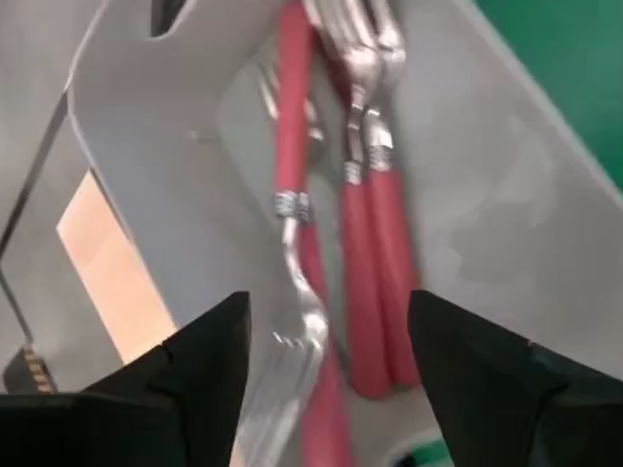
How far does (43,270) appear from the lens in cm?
208.3

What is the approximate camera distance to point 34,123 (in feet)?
6.425

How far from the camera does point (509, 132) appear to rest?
165 millimetres

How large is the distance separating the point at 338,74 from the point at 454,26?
0.049m

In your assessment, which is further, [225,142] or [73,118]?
[225,142]

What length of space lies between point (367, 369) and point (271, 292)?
0.055m

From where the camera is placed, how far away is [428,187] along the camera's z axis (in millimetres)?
184

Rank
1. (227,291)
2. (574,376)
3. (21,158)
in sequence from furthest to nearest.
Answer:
(21,158) → (227,291) → (574,376)

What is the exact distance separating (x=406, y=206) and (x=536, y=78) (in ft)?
0.225

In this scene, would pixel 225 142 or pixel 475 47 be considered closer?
pixel 475 47

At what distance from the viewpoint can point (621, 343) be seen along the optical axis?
0.157 m

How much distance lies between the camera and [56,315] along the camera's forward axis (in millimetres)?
2078

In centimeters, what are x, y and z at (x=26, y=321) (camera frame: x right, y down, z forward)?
(-160.1, 49.3, 226.0)

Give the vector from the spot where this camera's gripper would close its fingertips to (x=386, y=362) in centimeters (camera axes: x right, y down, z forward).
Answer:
(2.6, 3.4, 6.7)

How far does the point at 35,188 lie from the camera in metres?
2.024

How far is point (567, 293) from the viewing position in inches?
6.41

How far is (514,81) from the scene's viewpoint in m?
0.163

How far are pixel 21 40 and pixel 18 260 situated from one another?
1126mm

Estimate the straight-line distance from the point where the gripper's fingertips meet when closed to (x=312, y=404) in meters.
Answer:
0.059

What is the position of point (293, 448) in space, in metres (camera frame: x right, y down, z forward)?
(-0.006, 0.076, 0.148)

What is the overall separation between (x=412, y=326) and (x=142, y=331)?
0.805ft

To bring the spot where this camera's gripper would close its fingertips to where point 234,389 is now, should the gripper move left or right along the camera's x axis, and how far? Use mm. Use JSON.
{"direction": "left", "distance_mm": 21}

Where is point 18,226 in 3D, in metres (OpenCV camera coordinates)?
(-1.576, -0.038, 2.168)

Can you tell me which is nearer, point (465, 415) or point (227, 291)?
point (465, 415)

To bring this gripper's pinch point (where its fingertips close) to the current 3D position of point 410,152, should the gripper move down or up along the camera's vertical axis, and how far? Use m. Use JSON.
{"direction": "up", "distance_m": 0.056}

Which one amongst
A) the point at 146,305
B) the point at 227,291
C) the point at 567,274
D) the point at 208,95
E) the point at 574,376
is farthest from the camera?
the point at 146,305

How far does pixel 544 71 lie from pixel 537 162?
0.033 meters
